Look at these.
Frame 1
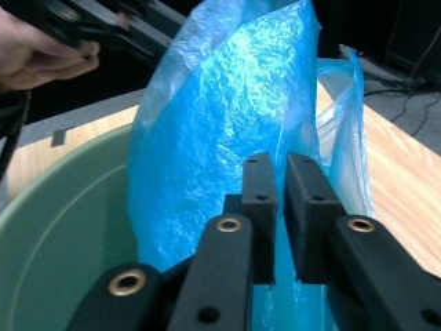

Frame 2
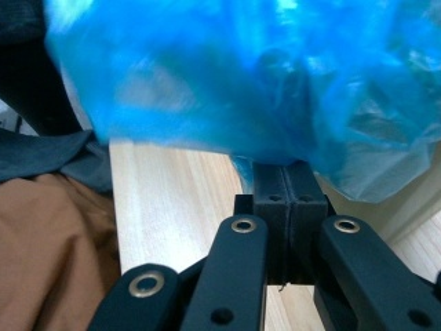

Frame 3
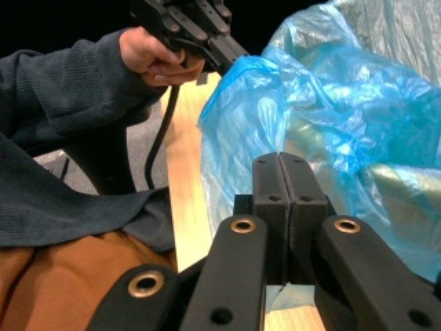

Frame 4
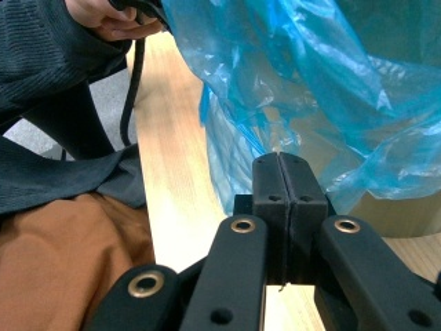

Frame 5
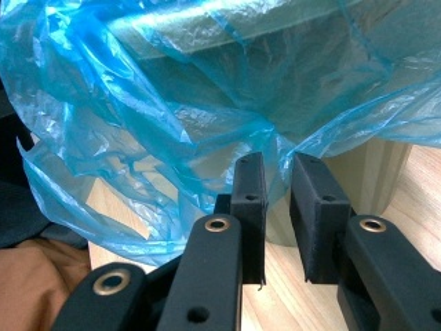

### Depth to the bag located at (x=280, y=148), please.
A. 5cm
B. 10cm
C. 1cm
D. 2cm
B.

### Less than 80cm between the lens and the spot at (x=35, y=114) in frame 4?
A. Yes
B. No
A.

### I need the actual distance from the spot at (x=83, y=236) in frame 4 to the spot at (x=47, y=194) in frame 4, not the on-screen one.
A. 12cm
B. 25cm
A.

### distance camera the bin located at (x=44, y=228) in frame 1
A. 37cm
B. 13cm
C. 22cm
C.

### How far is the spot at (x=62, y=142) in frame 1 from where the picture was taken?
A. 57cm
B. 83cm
A.

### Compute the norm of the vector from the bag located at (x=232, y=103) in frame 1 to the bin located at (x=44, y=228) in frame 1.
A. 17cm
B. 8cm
A.

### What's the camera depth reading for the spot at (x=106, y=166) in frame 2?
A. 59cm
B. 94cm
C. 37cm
C.

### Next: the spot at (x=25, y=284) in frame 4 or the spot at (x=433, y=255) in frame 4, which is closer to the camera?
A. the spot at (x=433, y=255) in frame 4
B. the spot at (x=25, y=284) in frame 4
A.

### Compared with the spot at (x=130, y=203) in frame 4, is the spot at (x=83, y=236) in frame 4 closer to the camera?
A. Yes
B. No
A.

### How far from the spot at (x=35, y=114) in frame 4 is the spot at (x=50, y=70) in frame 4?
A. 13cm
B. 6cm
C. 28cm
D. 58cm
A.

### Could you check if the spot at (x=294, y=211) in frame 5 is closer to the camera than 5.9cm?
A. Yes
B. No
B.

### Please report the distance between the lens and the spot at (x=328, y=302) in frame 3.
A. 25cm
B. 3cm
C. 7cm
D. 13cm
C.

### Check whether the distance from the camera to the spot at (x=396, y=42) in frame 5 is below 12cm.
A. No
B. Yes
B.

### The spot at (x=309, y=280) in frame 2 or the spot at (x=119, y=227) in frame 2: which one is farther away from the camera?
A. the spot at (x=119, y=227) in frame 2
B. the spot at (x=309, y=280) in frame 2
A.

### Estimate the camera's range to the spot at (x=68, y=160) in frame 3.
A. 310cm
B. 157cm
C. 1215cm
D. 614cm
B.

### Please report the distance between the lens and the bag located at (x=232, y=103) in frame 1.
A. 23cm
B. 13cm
B.

